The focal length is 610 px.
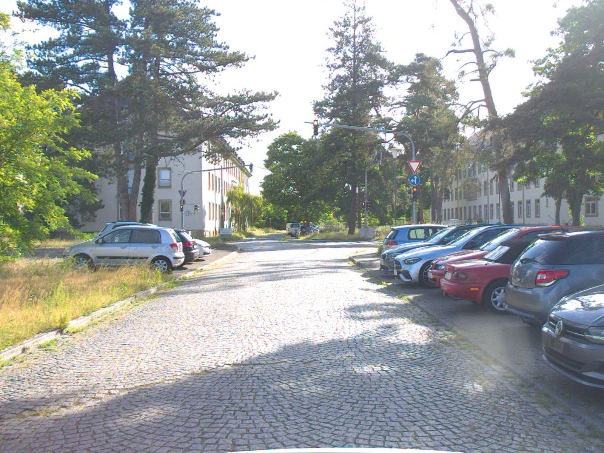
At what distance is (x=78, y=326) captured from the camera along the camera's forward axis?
32.3ft

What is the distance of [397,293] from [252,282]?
3.99m

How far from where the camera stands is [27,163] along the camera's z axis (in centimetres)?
1813

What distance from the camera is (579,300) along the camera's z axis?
19.1ft

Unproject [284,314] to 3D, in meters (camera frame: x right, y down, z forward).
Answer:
(-0.29, 1.43, 10.40)

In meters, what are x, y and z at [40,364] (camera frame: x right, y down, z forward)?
(-3.05, 1.54, 7.22)

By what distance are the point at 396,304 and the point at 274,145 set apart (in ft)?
222

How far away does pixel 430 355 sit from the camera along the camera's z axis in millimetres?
7366

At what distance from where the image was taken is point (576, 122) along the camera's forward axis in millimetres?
20361

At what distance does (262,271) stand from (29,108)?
353 inches

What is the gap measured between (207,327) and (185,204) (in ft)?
198

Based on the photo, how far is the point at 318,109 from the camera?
6189 cm

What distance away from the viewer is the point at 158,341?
27.0 ft

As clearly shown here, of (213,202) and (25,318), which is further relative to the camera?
(213,202)

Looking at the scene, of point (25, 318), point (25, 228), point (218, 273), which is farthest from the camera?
point (218, 273)

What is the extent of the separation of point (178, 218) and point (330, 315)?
60.0 metres

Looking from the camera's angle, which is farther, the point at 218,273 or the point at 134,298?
the point at 218,273

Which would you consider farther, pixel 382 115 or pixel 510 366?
pixel 382 115

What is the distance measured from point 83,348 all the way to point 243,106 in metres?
34.2

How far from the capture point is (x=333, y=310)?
10.9 metres

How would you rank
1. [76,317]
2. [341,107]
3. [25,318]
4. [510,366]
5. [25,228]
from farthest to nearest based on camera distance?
1. [341,107]
2. [25,228]
3. [76,317]
4. [25,318]
5. [510,366]

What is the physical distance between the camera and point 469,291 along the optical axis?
1056 cm

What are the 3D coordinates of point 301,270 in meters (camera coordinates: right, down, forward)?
(0.00, 1.39, 20.45)
